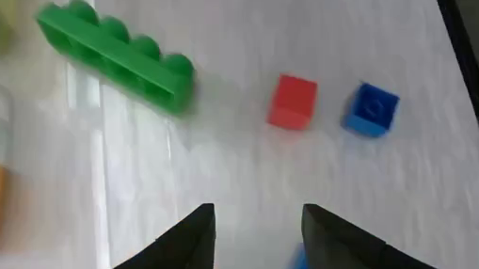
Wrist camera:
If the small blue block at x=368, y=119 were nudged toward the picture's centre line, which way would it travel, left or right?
left
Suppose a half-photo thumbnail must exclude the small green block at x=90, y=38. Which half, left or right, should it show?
right
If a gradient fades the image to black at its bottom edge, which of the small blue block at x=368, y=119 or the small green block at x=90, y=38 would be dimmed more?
the small blue block
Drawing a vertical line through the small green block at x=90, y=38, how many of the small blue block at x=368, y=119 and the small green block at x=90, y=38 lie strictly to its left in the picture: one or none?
none
